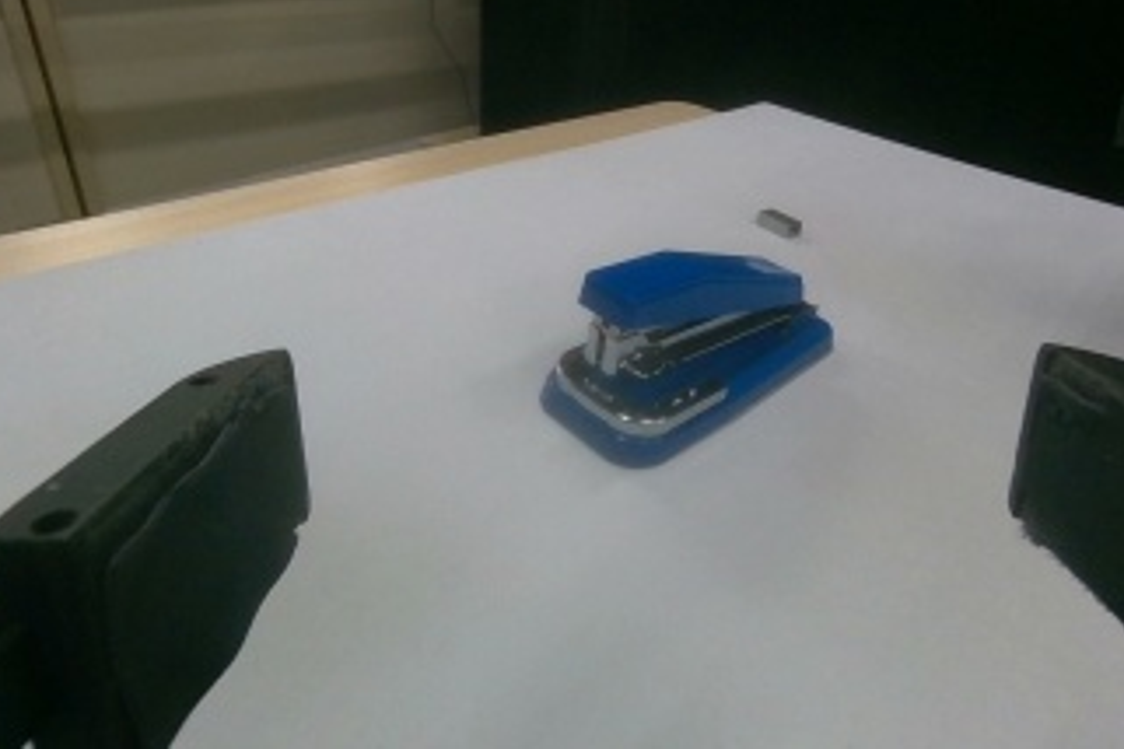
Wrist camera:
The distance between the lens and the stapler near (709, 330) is 11.6 inches.
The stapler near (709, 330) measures 2.8 inches across.
